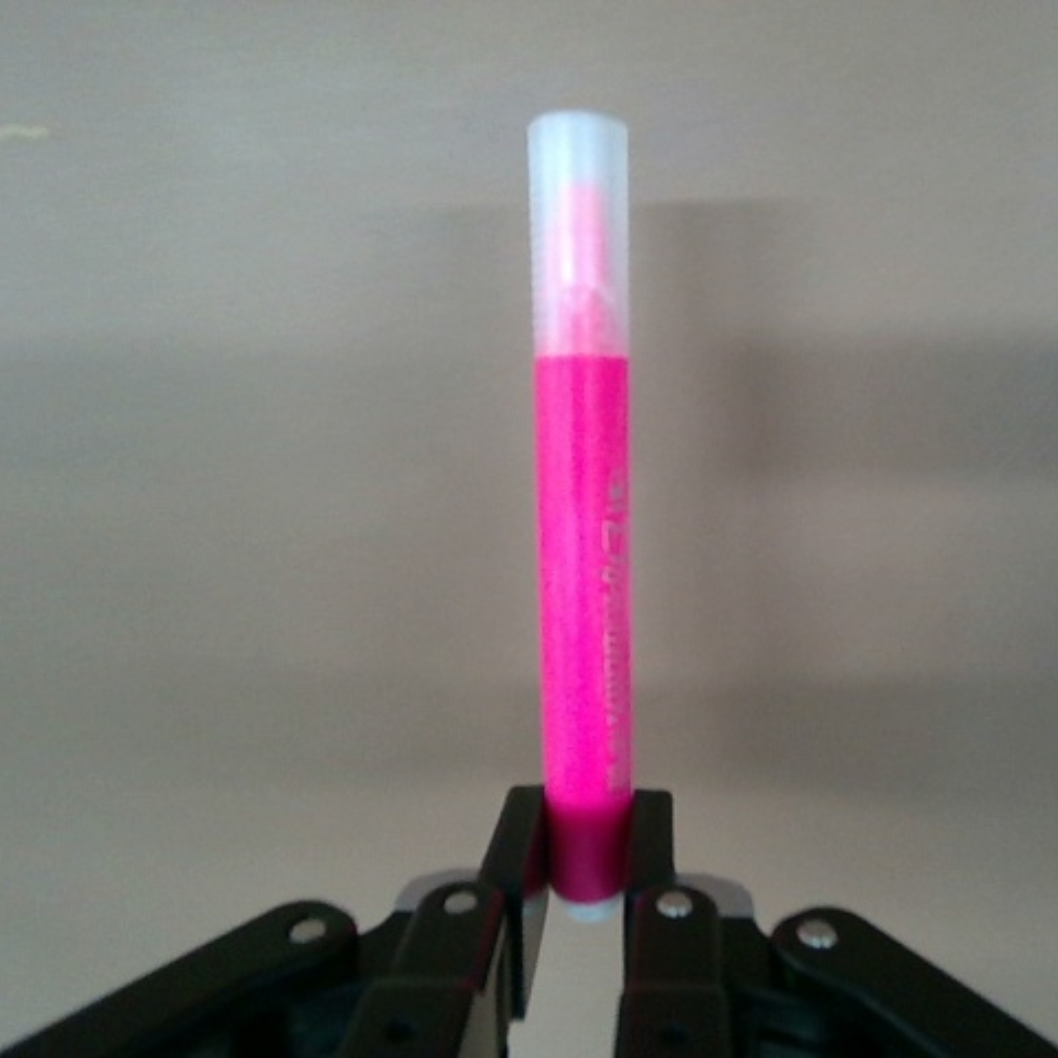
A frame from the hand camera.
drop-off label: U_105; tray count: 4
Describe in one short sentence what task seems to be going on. A gripper is holding up a pink highlighter.
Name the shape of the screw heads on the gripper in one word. Round
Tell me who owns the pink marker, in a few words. Can't tell from the photo.
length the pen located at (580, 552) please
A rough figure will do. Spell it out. One hundred twenty-eight millimetres
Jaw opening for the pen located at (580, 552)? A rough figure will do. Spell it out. Fifteen millimetres
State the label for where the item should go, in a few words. U_105
